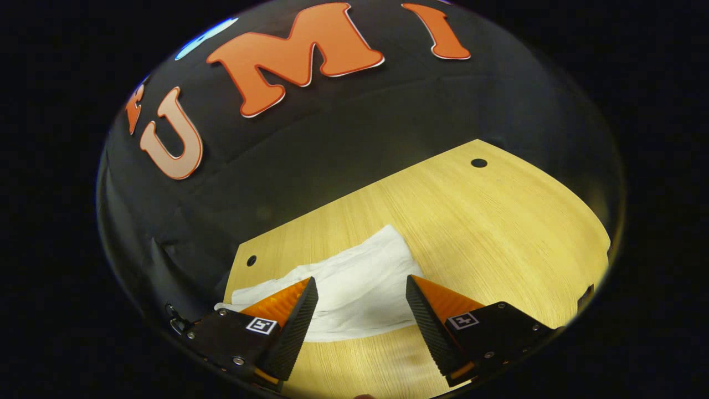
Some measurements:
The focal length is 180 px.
pixel (214, 214) depth (from camera) - 0.505 m
pixel (288, 261) depth - 0.470 m
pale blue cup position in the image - Not in the image
table (x, y) - (498, 221)
